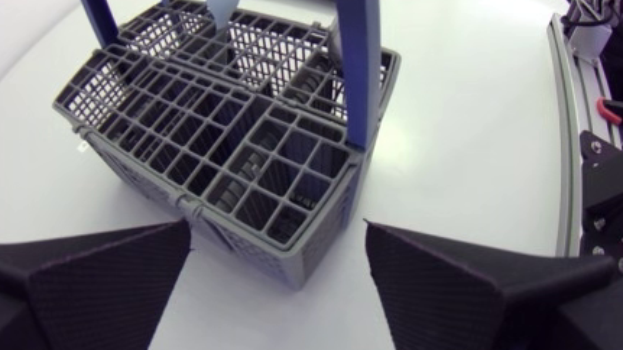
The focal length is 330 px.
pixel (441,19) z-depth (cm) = 41.3
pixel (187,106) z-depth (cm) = 18.9
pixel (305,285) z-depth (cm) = 24.6
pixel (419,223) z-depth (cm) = 26.9
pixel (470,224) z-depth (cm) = 26.6
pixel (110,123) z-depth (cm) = 18.1
